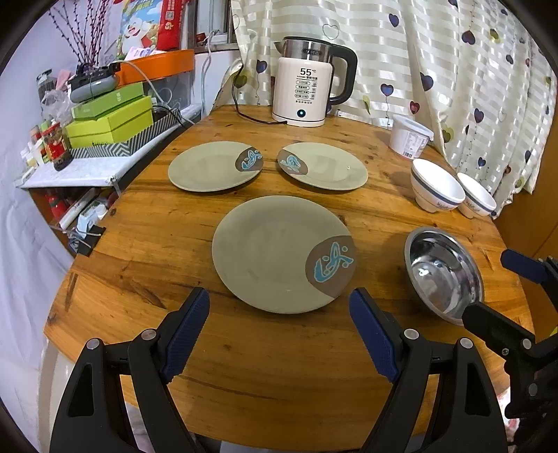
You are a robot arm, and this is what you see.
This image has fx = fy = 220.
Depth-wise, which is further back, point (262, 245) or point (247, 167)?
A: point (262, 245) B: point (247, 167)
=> B: point (247, 167)
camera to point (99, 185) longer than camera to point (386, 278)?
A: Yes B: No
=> A: Yes
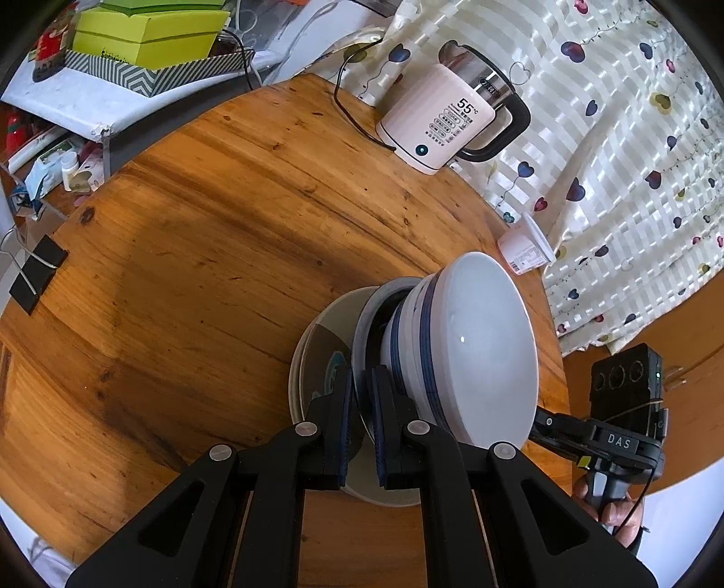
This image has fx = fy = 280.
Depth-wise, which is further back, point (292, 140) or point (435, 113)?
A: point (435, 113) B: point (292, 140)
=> A: point (435, 113)
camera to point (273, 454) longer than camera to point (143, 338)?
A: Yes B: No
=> B: No
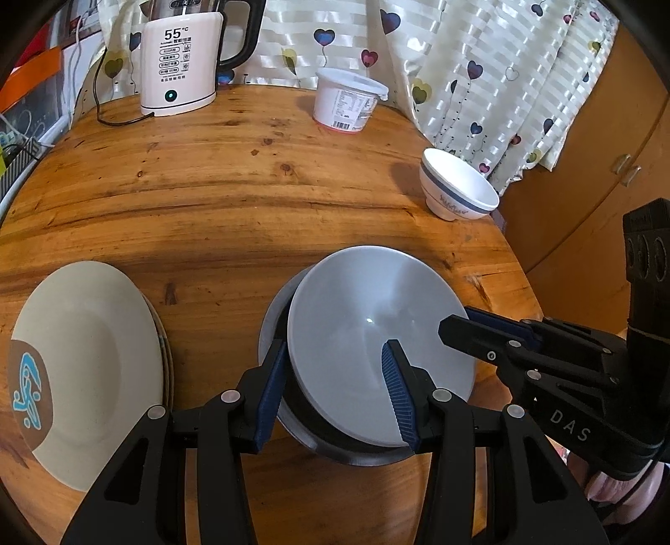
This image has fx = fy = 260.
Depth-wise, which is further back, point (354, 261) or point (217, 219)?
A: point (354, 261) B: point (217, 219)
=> B: point (217, 219)
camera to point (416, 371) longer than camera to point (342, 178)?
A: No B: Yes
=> A: No
